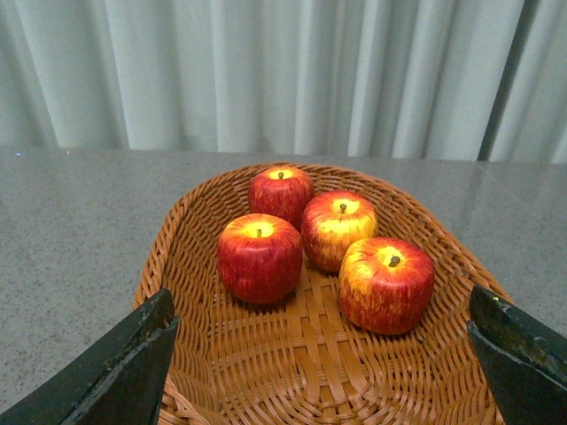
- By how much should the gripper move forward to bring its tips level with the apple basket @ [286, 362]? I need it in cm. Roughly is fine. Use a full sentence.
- The forward distance from the fingertips along the gripper's axis to the apple basket @ [286, 362] is 9 cm.
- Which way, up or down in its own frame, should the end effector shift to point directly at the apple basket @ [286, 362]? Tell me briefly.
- You'd move down.
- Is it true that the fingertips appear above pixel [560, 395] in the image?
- Yes.
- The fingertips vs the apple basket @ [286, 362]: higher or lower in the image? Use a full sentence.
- In the image, the fingertips appear higher than the apple basket @ [286, 362].
